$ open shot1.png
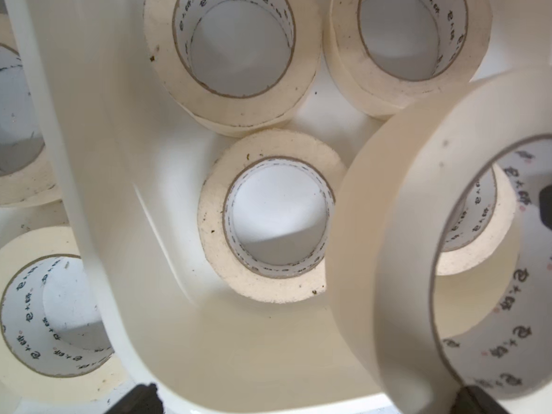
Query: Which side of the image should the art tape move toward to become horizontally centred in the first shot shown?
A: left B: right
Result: B: right
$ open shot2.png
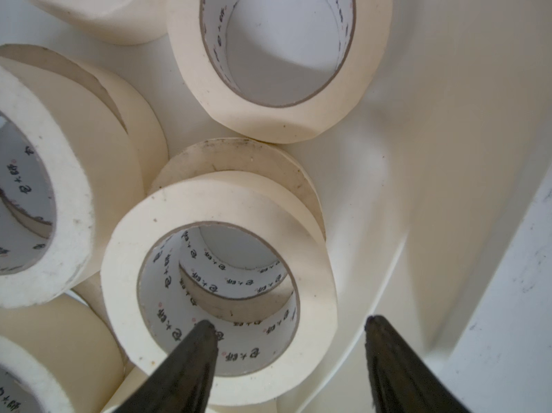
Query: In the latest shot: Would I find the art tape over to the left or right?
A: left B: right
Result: A: left
